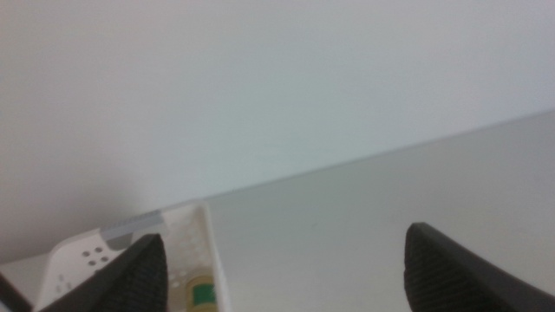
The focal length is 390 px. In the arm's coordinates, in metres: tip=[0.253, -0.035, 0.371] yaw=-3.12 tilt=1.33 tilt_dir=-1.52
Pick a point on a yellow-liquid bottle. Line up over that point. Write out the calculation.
Yellow-liquid bottle: pixel (201, 294)
Going straight down, the gripper lands: below the picture
Gap right in the picture ≈ -0.146 m
Gap up in the picture ≈ 0.207 m
Picture right, in the arm's axes = (cos(yaw), sin(yaw)) = (cos(-3.12), sin(-3.12)) = (-1.000, -0.022)
Picture up, in the arm's axes = (-sin(yaw), cos(yaw)) = (0.022, -1.000)
Move = gap right × picture right + gap up × picture up = -0.146 × (-1.000, -0.022) + 0.207 × (0.022, -1.000) = (0.151, -0.204) m
New position = tip + move = (0.253, -0.035) + (0.151, -0.204) = (0.404, -0.239) m
Length of the move = √(0.151² + (-0.204)²) = 0.254 m
Lined up already (within 0.02 m)? 0.254 ≥ 0.02, so no
